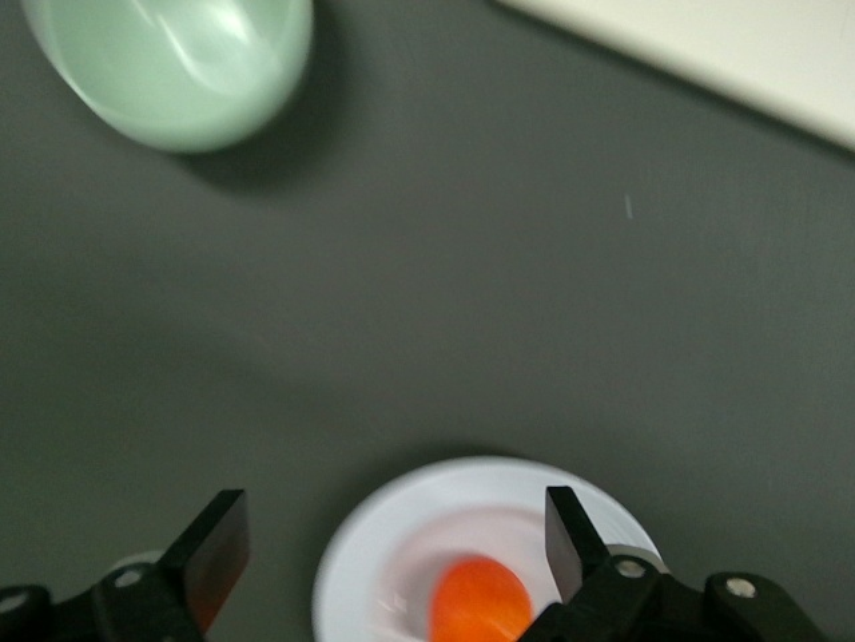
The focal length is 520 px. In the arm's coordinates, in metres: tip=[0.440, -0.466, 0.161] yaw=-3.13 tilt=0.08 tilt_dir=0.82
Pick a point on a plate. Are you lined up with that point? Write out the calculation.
Plate: pixel (449, 508)
Going straight down, the gripper lands at: (429, 389)
Offset right in the image ≈ 0.012 m
Offset up in the image ≈ -0.073 m
Image right, in the arm's axes = (cos(yaw), sin(yaw)) = (cos(-3.13), sin(-3.13)) = (-1.000, -0.012)
Image up, in the arm's axes = (-sin(yaw), cos(yaw)) = (0.012, -1.000)
Move = offset right × image right + offset up × image up = 0.012 × (-1.000, -0.012) + (-0.073) × (0.012, -1.000) = (-0.013, 0.073) m
Target = tip + move = (0.440, -0.466) + (-0.013, 0.073) = (0.427, -0.393) m
Length of the move = √((-0.013)² + 0.073²) = 0.074 m
Lined up (within 0.02 m)? 0.074 ≥ 0.02, so no
